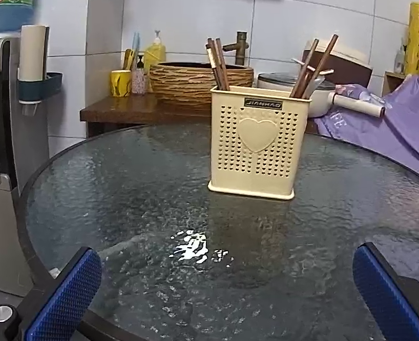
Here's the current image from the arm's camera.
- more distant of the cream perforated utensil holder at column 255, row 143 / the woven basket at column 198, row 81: the woven basket
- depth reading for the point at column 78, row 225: 373 mm
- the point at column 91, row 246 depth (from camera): 339 mm
